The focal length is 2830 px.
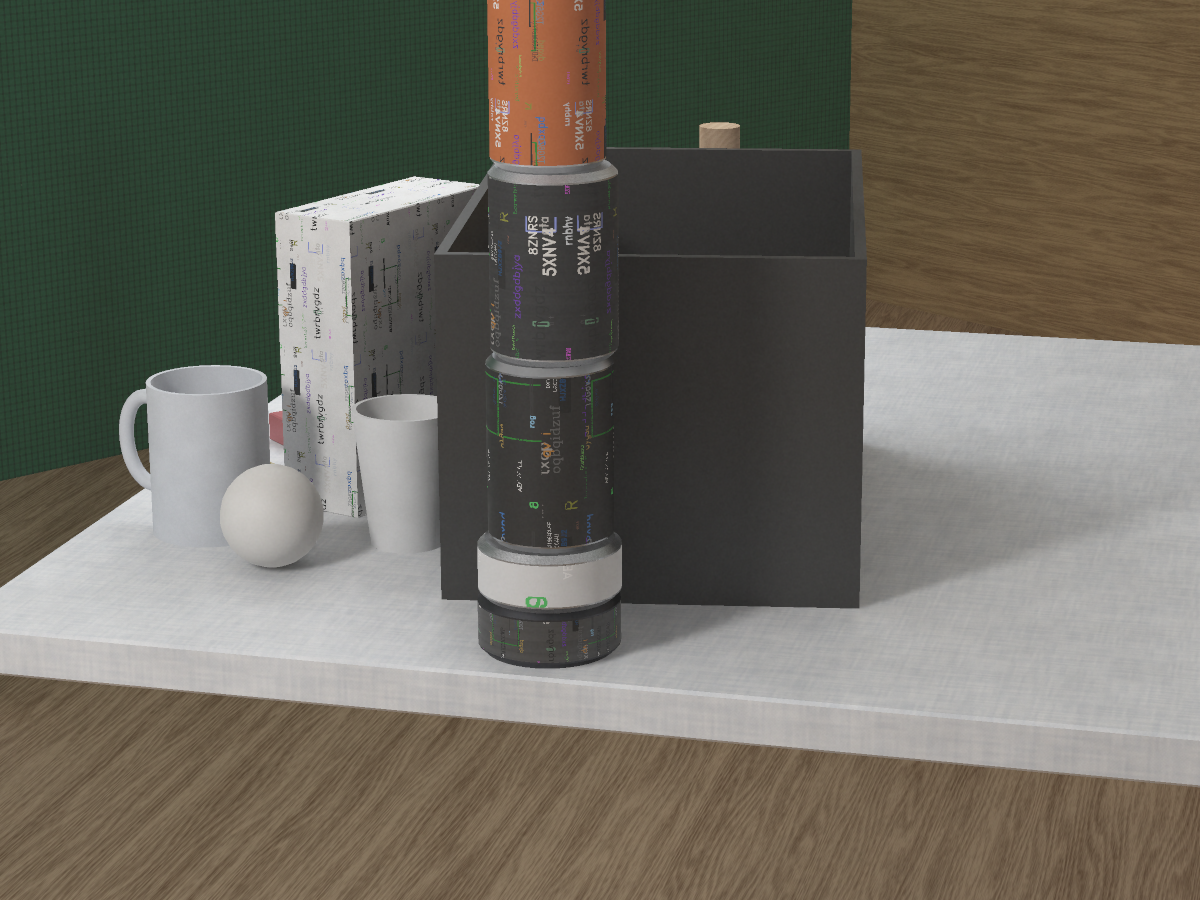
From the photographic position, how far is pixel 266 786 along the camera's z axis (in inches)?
138.49

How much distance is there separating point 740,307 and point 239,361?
3473mm

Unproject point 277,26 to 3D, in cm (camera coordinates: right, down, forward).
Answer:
(-57.0, -74.9, 500.0)

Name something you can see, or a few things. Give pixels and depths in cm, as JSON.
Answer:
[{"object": "cup", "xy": [400, 470], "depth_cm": 183.3}, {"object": "mug", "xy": [196, 445], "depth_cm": 185.1}]

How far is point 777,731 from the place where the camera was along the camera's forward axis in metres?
1.602

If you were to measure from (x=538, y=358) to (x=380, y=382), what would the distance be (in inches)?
13.89

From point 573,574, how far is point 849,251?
0.527 m

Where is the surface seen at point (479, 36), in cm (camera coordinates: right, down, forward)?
(-22.6, -77.7, 531.3)

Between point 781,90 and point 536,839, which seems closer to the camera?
point 536,839

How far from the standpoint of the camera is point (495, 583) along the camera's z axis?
163.8cm

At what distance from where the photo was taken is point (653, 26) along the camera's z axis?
18.392 feet

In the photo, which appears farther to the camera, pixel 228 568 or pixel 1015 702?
pixel 228 568

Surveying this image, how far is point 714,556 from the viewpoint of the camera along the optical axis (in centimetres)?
174.4

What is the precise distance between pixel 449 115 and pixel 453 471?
11.888 feet

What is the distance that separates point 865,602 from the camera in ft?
5.763

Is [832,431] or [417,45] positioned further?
[417,45]

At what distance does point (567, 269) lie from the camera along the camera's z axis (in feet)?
5.186

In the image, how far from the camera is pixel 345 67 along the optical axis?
511.9 cm
